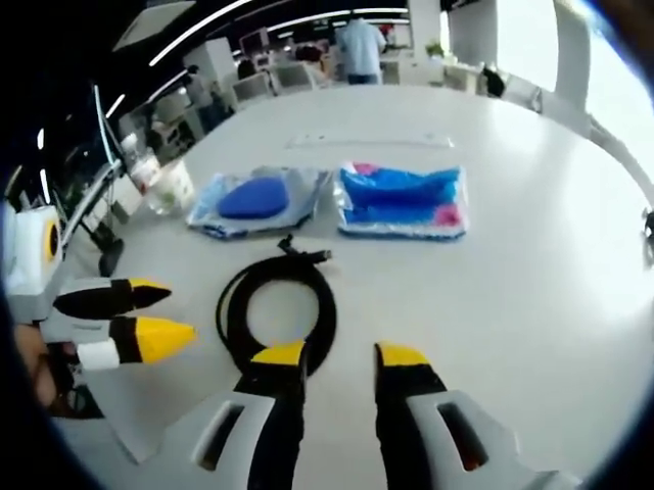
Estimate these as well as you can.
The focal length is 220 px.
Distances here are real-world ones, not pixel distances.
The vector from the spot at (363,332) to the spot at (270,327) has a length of eight centimetres.
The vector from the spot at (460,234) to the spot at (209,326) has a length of twenty-six centimetres.
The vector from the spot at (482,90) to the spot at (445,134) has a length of two hundred twenty-two centimetres.
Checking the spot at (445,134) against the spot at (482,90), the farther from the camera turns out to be the spot at (482,90).
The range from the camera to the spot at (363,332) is sixteen centimetres.
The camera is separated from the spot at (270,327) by seventeen centimetres.
